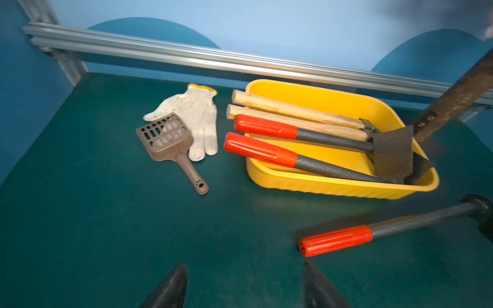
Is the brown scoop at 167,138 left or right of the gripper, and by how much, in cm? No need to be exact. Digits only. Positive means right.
-14
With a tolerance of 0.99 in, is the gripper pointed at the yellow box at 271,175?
No.
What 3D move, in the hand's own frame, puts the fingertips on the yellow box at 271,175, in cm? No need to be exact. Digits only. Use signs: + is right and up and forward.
4, -4, 17
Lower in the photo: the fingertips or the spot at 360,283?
The spot at 360,283.
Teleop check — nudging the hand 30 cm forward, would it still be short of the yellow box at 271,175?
No.
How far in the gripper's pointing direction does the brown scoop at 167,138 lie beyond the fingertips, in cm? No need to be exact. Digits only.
24
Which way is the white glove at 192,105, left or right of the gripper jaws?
left
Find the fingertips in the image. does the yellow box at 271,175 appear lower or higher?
Higher.
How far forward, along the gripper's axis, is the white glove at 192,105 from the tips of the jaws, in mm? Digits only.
352
